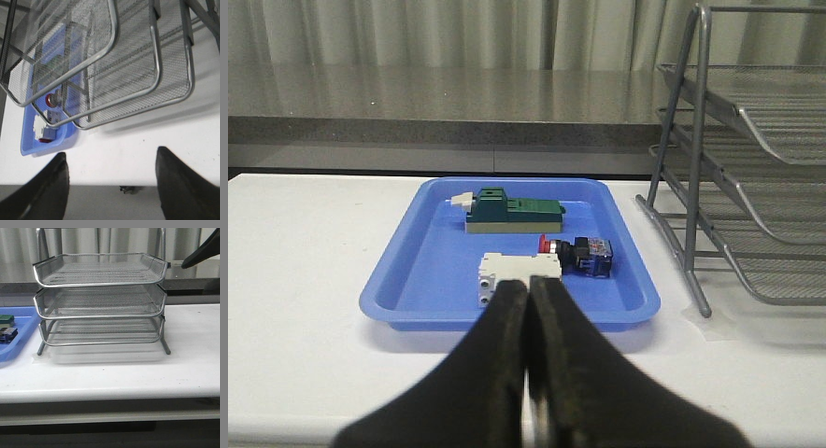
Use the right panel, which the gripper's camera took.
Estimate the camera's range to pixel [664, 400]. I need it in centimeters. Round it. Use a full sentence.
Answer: Along the camera's viewing axis, pixel [664, 400] is 6 cm out.
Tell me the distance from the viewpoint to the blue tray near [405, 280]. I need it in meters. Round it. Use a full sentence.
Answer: From where the picture was taken, the blue tray near [405, 280] is about 0.46 m away.
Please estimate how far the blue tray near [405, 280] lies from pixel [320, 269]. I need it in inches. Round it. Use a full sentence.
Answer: The distance from the blue tray near [405, 280] to pixel [320, 269] is 4 in.
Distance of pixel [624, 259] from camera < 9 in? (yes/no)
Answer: No
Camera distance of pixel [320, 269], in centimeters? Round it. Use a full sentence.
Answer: Pixel [320, 269] appears at a camera distance of 48 cm.
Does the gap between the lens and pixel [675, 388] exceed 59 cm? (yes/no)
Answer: No
